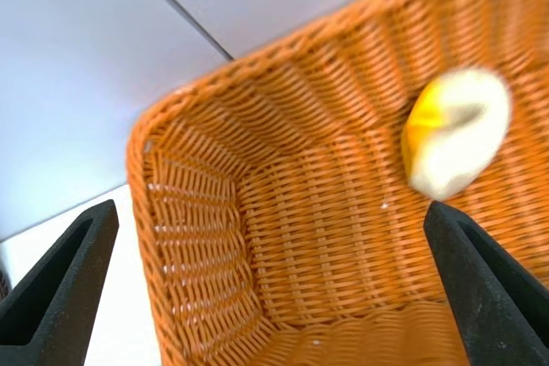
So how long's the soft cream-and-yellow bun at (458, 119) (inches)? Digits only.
2.9
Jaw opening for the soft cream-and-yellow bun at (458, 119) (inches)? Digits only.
2.0
